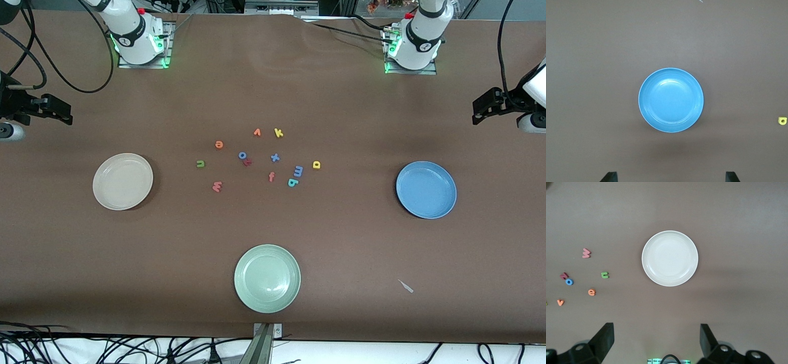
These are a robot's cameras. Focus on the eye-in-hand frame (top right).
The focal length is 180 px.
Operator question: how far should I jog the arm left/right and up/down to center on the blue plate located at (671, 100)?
left by 3.0 centimeters / up by 4.5 centimeters
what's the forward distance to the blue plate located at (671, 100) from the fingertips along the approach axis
41.3 centimeters
